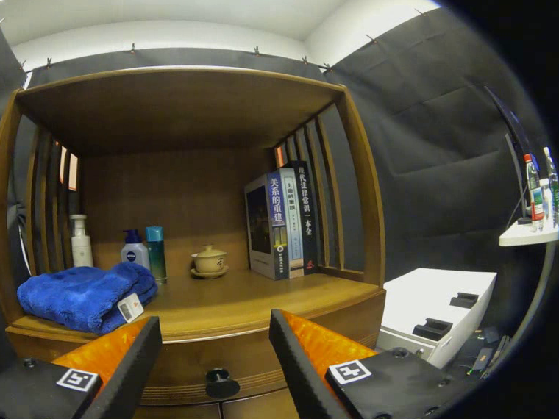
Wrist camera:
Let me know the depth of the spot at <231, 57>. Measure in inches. 42.2
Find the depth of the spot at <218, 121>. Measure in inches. 18.0
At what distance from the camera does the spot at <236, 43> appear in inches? 48.3
